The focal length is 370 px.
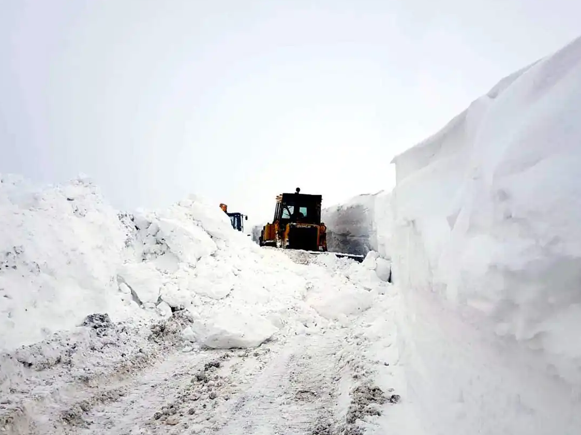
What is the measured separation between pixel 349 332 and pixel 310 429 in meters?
3.22

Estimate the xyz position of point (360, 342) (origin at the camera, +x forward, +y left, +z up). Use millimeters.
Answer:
(5423, -1039, -1859)

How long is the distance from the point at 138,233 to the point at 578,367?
8642 millimetres

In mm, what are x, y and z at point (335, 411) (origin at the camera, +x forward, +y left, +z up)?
(3550, -443, -1898)

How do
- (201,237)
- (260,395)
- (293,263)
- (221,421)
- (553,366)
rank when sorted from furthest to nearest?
(293,263), (201,237), (260,395), (221,421), (553,366)

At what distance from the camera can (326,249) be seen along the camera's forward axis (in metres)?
18.0

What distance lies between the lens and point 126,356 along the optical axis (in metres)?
4.87

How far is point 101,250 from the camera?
22.0 feet

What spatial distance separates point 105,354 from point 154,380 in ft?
2.66

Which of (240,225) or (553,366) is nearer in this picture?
(553,366)

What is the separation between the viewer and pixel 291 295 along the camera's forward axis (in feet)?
28.7

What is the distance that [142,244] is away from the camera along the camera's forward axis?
8426 millimetres

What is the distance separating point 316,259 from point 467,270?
11653 millimetres

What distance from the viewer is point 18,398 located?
3.33m

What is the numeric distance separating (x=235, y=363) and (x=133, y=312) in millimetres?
2235

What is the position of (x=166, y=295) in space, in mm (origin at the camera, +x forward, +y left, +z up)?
(6988, 2347, -1496)

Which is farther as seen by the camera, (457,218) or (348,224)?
(348,224)

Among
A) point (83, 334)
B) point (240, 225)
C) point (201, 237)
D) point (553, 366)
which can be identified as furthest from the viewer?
point (240, 225)

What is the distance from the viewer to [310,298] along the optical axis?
8286 mm

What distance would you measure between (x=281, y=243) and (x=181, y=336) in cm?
1140

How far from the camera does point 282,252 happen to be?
45.1ft

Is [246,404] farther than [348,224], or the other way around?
[348,224]

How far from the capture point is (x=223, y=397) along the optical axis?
12.8ft
